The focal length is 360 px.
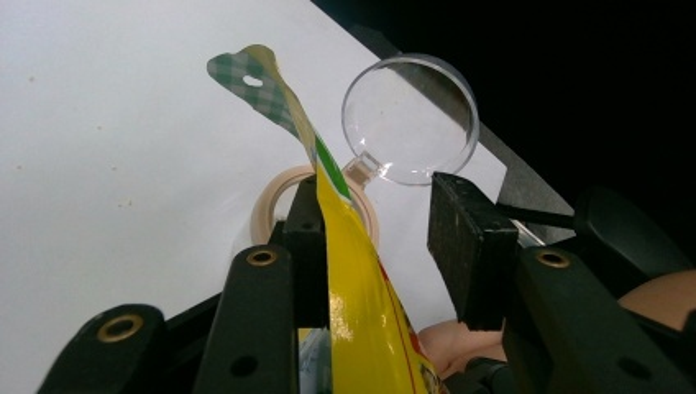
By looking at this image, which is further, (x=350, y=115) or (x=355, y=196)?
(x=355, y=196)

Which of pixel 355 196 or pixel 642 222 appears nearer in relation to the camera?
pixel 355 196

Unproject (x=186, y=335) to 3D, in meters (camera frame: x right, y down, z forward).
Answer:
(-0.031, 0.027, 0.068)

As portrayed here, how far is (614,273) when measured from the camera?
0.360 m

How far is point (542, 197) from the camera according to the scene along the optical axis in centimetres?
150.7

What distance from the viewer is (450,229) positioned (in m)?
0.094

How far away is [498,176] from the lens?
1.501 feet

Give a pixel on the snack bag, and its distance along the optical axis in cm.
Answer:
[353,288], 7.3 cm

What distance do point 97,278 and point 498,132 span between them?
123.7cm

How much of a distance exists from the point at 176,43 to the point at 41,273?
0.222 meters

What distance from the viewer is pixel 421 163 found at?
0.220 meters

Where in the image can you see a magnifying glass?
[411, 119]

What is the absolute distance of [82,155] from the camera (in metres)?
0.258

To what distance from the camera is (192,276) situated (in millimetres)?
258

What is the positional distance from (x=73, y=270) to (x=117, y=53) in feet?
0.608

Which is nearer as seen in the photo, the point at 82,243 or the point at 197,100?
the point at 82,243

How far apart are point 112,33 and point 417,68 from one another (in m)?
0.279

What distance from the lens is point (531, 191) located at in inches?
60.31

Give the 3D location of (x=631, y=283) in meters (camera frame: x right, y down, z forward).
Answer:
(0.287, 0.087, 0.359)

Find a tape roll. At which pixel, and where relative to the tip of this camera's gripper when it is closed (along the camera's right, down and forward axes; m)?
[268, 204], offset (-0.056, 0.002, 0.095)

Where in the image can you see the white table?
(99, 164)
